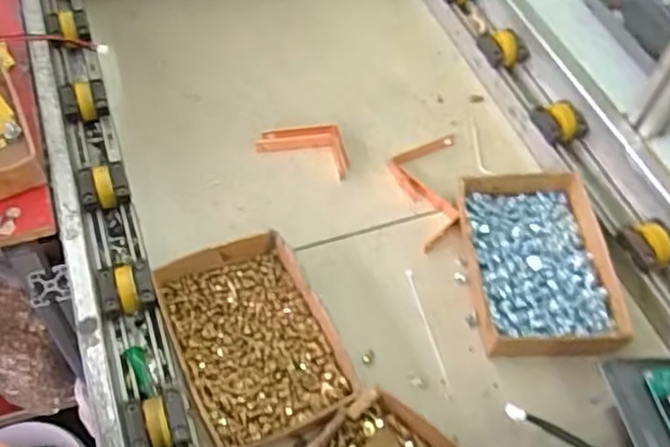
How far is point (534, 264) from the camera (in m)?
0.722
